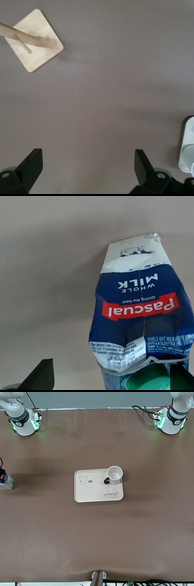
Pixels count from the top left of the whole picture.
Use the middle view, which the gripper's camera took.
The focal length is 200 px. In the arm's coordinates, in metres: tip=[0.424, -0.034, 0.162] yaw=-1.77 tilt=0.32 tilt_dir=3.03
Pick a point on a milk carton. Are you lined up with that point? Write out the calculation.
Milk carton: at (141, 329)
Where the gripper would land: (113, 361)
Offset right in the picture ≈ 0.018 m
Offset up in the picture ≈ 0.053 m
Picture right, in the arm's axes = (cos(yaw), sin(yaw)) = (cos(-1.77), sin(-1.77)) = (-0.198, -0.980)
Picture up, in the arm's axes = (-sin(yaw), cos(yaw)) = (0.980, -0.198)
Move = offset right * picture right + offset up * picture up = 0.018 * (-0.198, -0.980) + 0.053 * (0.980, -0.198) = (0.048, -0.028) m
Goal = tip + move = (0.424, -0.034) + (0.048, -0.028) = (0.472, -0.062) m
Length of the move = sqrt(0.048^2 + (-0.028)^2) = 0.056 m
Lined up (within 0.02 m)? 0.056 >= 0.02, so no
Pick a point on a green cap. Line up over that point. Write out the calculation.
Green cap: at (145, 385)
Where the gripper would land: (113, 361)
Offset right in the picture ≈ 0.020 m
Offset up in the picture ≈ 0.017 m, ignoring height (the point only appears below the landing spot because of the viewpoint)
Picture right, in the arm's axes = (cos(yaw), sin(yaw)) = (cos(-1.77), sin(-1.77)) = (-0.198, -0.980)
Picture up, in the arm's axes = (-sin(yaw), cos(yaw)) = (0.980, -0.198)
Move = offset right * picture right + offset up * picture up = 0.020 * (-0.198, -0.980) + 0.017 * (0.980, -0.198) = (0.013, -0.023) m
Goal = tip + move = (0.424, -0.034) + (0.013, -0.023) = (0.437, -0.057) m
Length of the move = sqrt(0.013^2 + (-0.023)^2) = 0.026 m
Lined up already (within 0.02 m)? 0.026 >= 0.02, so no
